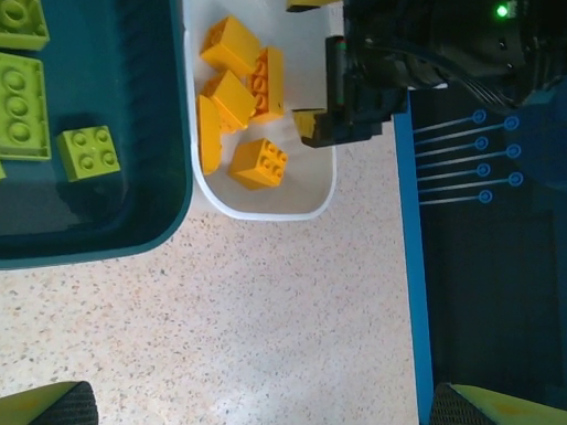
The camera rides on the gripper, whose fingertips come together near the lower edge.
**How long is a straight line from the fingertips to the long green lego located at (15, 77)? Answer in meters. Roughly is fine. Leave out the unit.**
0.27

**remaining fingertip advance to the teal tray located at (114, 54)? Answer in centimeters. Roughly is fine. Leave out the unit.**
28

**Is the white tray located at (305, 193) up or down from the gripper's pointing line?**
down

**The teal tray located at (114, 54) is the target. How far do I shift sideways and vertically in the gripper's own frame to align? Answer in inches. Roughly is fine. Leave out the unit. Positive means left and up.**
(4, 2)

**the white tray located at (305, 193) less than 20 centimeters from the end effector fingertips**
No.

